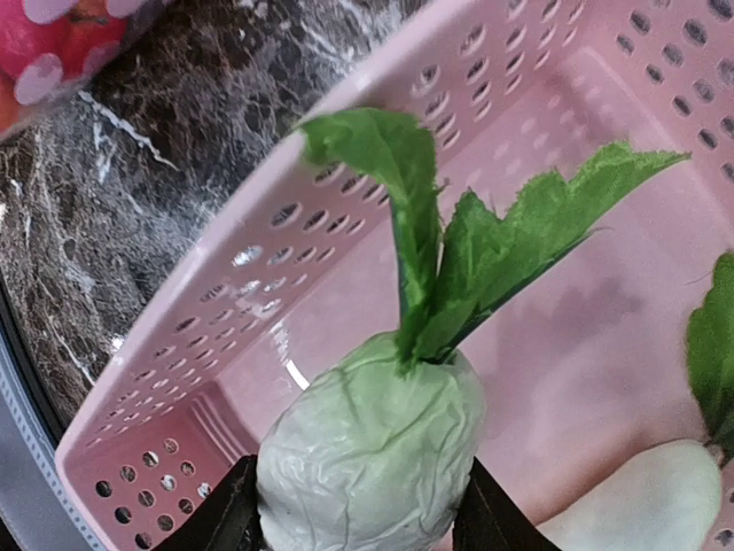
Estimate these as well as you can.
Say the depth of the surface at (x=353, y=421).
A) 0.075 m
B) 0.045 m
A
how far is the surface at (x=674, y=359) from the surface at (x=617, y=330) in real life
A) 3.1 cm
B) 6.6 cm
A
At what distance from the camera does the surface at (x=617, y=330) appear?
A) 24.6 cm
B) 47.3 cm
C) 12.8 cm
C
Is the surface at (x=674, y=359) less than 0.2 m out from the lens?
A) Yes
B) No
A
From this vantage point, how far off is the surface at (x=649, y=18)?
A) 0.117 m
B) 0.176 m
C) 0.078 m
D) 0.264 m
C
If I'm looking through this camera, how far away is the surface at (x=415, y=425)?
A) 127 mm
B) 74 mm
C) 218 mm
B
